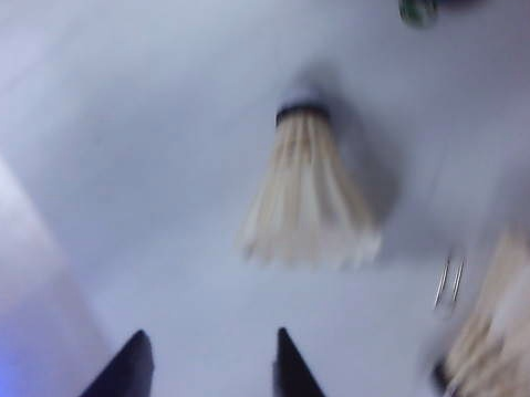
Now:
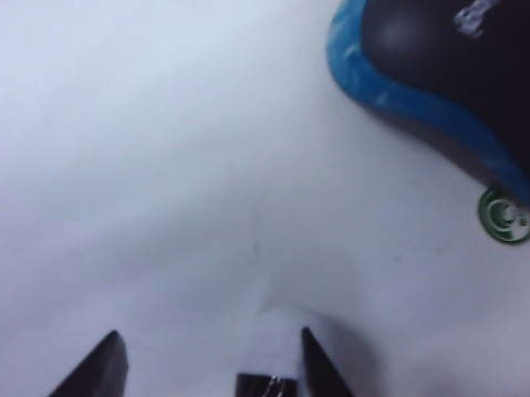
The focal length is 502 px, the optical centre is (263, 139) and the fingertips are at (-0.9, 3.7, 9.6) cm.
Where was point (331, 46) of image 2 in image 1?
out of view
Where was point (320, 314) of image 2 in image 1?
[317, 80]
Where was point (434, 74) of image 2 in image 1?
out of view
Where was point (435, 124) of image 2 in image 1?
out of view
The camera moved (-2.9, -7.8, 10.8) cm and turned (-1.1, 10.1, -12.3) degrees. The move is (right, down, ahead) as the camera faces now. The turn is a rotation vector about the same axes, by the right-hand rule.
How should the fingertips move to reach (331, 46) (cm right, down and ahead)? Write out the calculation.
Match in image 1: out of view, so can't triangulate
Depth by eye ~ 14.6 cm
Right of the camera = (x - centre x) * depth / focal length = (331 - 263) * 14.6 / 502 = 2.0 cm
Down from the camera = (y - centre y) * depth / focal length = (46 - 139) * 14.6 / 502 = -2.7 cm
From the fingertips = (right, down, depth) - fingertips = (2.0, -2.7, 14.6) - (-0.9, 3.7, 9.6) = (2.9, -6.4, 5.0) cm
Between the fingers? no
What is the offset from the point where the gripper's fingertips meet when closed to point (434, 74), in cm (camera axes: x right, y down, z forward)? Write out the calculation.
Match in image 1: out of view, so can't triangulate
Depth by eye ~ 12.7 cm
Right of the camera = (x - centre x) * depth / focal length = (434 - 263) * 12.7 / 502 = 4.3 cm
Down from the camera = (y - centre y) * depth / focal length = (74 - 139) * 12.7 / 502 = -1.6 cm
From the fingertips = (right, down, depth) - fingertips = (4.3, -1.6, 12.7) - (-0.9, 3.7, 9.6) = (5.2, -5.3, 3.1) cm
Between the fingers? no
